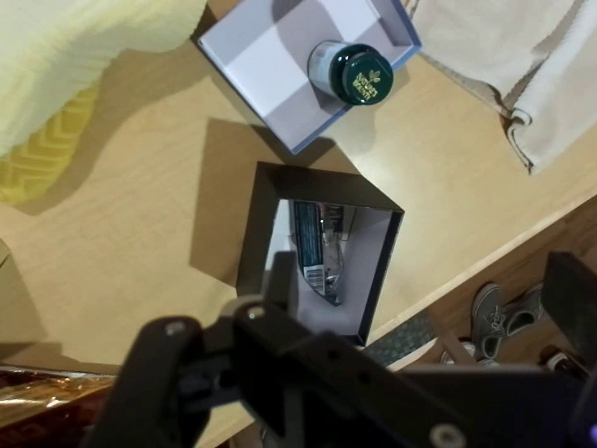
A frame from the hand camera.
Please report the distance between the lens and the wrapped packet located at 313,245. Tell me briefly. About 505mm from the camera.
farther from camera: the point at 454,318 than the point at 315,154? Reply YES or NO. YES.
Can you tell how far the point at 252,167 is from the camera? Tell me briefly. It's 475mm away.
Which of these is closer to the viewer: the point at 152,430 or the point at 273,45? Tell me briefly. Closer: the point at 152,430
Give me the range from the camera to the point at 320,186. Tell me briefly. Depth: 429mm.
